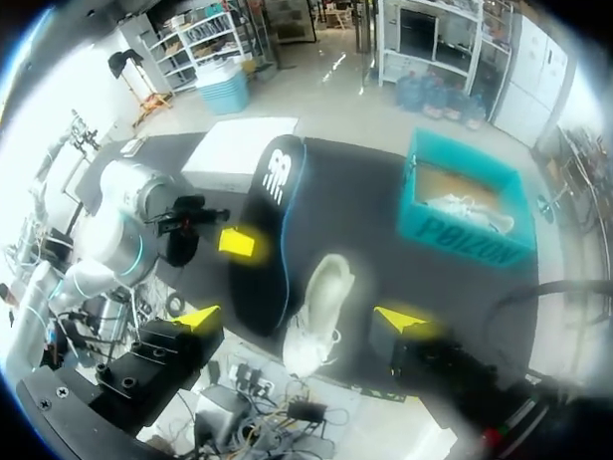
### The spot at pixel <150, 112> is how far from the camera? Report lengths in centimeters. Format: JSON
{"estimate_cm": 322.2}

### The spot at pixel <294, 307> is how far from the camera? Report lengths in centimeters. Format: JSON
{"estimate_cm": 49.2}

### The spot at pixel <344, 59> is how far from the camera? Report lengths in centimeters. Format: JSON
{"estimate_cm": 282.4}

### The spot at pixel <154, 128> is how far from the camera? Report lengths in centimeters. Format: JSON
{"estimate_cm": 279.8}

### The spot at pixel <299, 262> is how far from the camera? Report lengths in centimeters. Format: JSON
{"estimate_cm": 54.2}

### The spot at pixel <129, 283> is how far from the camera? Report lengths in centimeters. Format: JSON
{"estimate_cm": 31.2}

